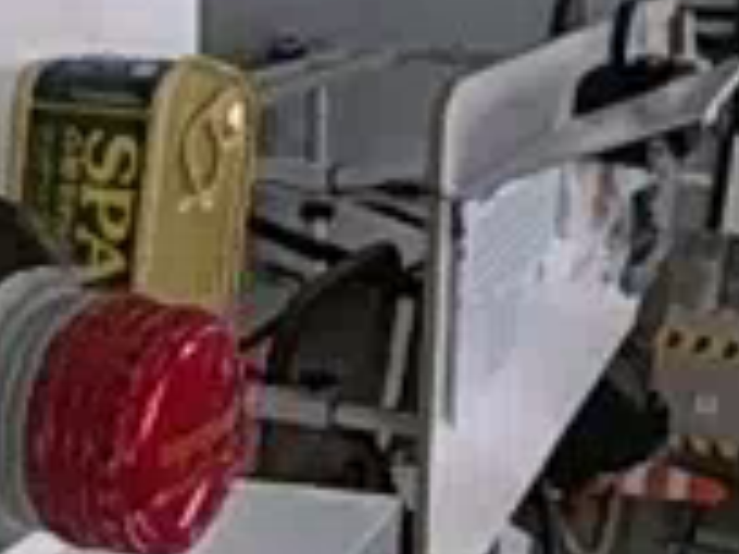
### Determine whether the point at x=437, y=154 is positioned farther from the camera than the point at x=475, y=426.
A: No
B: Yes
A

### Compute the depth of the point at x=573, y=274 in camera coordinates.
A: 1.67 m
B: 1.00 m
A

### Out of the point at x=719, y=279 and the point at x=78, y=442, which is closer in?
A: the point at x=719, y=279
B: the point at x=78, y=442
B

